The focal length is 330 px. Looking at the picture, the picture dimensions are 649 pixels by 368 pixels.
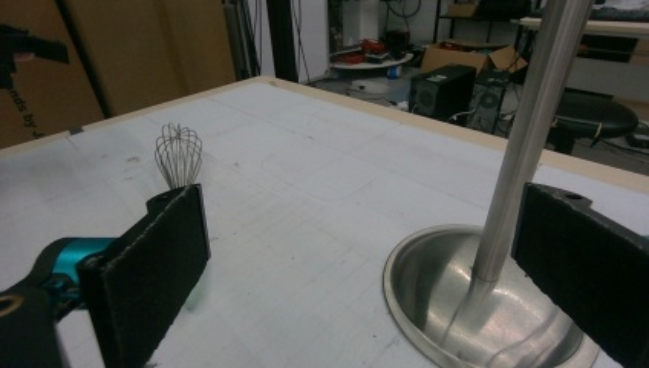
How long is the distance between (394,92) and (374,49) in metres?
0.637

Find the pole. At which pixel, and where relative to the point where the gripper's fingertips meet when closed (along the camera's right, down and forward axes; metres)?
[527,146], offset (0.101, -0.027, 0.067)

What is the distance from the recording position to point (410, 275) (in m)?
0.265

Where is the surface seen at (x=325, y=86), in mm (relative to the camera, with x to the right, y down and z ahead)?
(9, -837, 2887)

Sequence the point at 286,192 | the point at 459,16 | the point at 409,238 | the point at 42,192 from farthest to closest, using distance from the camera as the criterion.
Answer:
the point at 459,16 > the point at 42,192 > the point at 286,192 > the point at 409,238

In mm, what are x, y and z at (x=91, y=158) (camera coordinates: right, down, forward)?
(-337, -35, 477)

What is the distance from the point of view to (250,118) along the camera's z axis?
22.55 inches

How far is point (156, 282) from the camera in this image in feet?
0.221

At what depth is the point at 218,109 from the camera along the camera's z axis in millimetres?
617

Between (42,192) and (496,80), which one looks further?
(496,80)

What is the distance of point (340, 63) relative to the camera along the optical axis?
295.0cm

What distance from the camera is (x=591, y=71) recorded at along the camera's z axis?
1.642 m

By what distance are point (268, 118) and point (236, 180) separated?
0.194 metres

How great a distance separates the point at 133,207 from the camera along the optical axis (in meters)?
0.368

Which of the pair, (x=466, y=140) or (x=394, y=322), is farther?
(x=466, y=140)

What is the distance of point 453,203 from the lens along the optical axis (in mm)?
346

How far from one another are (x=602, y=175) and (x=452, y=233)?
23.9cm

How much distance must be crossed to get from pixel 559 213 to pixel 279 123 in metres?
0.501
